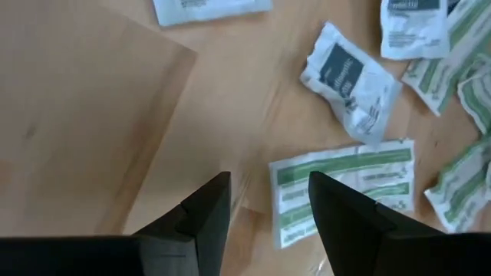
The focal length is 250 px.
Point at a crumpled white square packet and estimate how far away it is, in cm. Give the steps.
Position in the image: (349, 80)
Edges: (310, 53), (388, 120)
Apparent span = √((388 − 310)² + (120 − 53)²) = 103 px
Real span ≈ 5.6 cm
Depth = focal length × real span ÷ apparent span = 250 × 5.6 ÷ 103 = 13.6 cm
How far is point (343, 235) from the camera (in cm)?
7.6
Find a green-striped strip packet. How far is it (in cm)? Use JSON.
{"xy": [364, 162], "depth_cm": 13.0}
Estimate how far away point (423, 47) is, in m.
0.141
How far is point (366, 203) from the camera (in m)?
0.074
